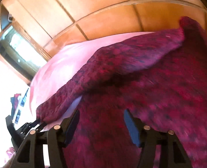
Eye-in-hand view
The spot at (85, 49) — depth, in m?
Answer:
Depth: 0.433 metres.
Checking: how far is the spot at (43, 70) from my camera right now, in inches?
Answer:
Roughly 23.3 inches from the viewpoint.
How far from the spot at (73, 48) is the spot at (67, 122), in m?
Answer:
My estimate is 0.540 metres.
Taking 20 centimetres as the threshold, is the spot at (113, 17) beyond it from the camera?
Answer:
Yes
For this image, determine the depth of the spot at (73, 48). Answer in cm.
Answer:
Depth: 52.5 centimetres.
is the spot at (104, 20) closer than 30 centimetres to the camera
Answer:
No
